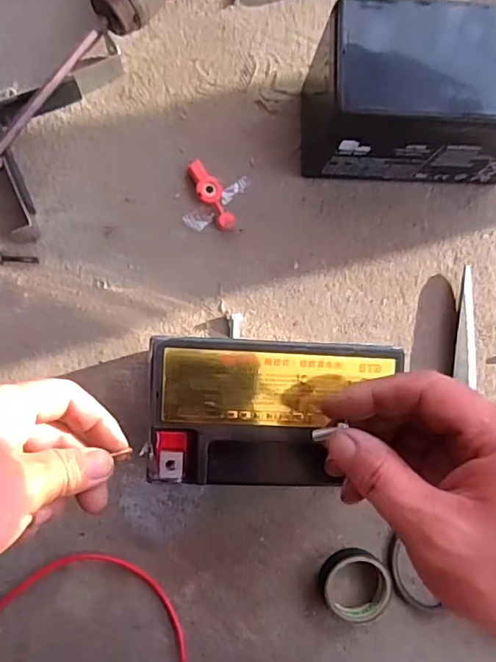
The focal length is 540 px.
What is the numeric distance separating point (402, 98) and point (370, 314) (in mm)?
140

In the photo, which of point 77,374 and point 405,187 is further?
point 405,187

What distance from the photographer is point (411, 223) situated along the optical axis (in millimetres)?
412

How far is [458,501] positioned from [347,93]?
22.2 cm

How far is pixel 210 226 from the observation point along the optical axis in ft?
1.285

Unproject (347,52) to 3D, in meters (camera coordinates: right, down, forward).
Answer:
(0.052, -0.141, 0.316)

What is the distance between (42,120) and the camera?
0.383 m

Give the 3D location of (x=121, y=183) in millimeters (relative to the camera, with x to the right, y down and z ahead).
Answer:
(-86, -95, 388)

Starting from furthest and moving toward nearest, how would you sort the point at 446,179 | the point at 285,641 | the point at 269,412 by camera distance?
the point at 446,179 → the point at 285,641 → the point at 269,412

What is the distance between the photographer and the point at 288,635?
1.218 feet

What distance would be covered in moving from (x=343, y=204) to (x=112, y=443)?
240 millimetres

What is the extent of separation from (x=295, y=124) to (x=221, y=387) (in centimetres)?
20.6

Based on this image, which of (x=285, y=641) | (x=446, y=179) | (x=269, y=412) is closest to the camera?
(x=269, y=412)

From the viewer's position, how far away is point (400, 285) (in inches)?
16.07

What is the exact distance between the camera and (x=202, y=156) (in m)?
0.395

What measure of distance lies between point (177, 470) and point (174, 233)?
0.173m

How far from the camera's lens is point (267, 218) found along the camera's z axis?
1.306ft

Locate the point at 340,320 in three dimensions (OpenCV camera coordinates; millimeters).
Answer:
(67, -4, 401)

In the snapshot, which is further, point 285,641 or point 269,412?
point 285,641

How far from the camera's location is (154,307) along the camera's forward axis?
0.385 meters

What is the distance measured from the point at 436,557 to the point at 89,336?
26.9 centimetres

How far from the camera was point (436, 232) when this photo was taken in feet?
1.358

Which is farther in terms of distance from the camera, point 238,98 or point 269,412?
point 238,98
